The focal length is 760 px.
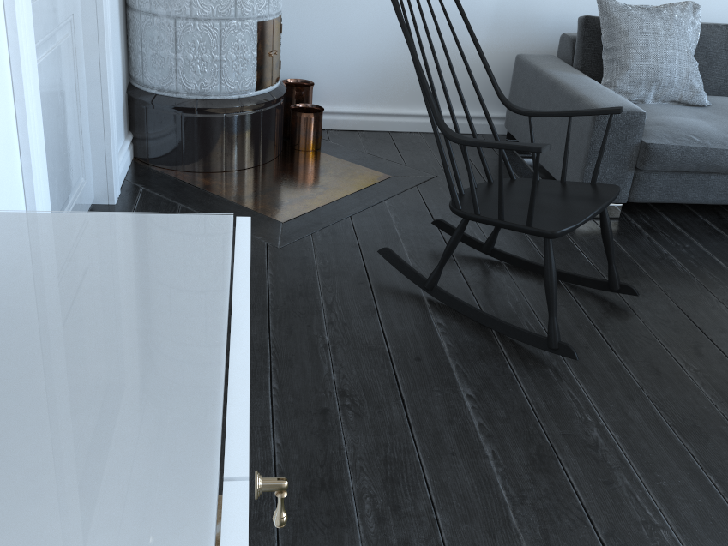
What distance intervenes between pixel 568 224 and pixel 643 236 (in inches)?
42.8

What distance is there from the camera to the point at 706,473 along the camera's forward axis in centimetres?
190

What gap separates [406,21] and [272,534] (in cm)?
157

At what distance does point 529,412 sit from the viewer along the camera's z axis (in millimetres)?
2048

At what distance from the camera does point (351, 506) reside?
1.71m

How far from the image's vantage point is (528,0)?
3.87 metres

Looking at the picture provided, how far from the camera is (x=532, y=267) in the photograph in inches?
108

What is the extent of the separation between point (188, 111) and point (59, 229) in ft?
24.3

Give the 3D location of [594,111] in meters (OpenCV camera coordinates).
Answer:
(0.75, -0.52, 2.44)

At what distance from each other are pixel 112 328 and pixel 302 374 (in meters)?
8.21

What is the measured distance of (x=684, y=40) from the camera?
3.45 m

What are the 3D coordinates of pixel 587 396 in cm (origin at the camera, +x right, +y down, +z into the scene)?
(61, 34, 214)

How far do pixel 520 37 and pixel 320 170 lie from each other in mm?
1385

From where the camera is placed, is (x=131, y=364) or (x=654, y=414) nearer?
(x=654, y=414)

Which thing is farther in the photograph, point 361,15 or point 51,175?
point 361,15

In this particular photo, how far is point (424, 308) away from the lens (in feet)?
8.12

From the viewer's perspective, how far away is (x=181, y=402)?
9.56m

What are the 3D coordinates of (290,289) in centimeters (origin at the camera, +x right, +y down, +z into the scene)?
(-24, 5, 251)

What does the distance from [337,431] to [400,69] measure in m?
2.54

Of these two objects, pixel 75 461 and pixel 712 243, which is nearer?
pixel 712 243

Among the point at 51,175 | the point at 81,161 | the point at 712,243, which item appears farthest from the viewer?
the point at 712,243

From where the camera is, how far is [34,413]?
9112 mm

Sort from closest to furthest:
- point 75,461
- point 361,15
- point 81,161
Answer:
point 81,161 < point 361,15 < point 75,461
